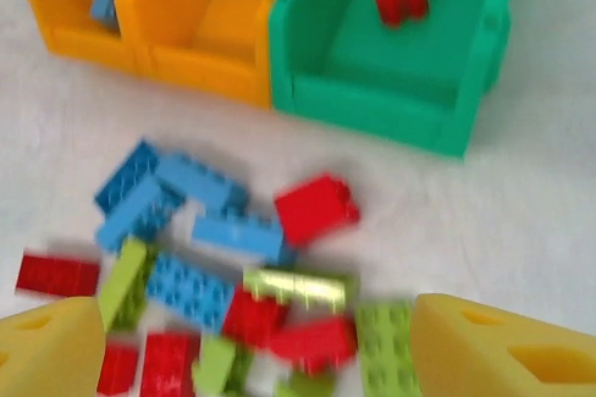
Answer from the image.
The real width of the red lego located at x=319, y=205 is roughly 31 millimeters.
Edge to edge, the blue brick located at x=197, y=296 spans 33 millimeters.
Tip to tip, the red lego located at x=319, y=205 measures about 44 millimeters.
